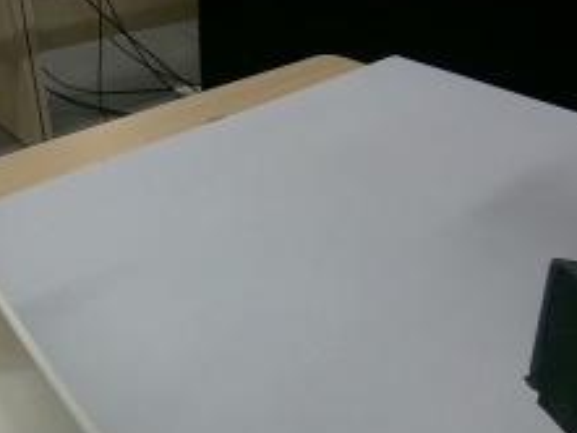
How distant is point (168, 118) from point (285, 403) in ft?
1.211

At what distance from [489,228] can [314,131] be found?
0.175 metres

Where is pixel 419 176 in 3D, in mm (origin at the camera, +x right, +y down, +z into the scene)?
(100, -32, 467)

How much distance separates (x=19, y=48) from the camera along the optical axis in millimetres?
1559

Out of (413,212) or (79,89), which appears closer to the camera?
(413,212)

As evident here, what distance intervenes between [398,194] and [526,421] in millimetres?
200

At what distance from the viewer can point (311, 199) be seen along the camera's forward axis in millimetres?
424

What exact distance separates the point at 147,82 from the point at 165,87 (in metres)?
0.082

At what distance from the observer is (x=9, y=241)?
0.346m

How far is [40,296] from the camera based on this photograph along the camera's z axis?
308 millimetres

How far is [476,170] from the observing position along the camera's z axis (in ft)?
1.583

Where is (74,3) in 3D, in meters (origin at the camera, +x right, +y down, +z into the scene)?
(-0.628, -0.624, 1.607)

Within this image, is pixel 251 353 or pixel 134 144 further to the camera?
pixel 134 144

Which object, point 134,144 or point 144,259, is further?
point 134,144

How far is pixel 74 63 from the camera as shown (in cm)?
218.0

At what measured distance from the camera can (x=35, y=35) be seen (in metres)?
1.564

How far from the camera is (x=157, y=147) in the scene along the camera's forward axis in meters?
0.467
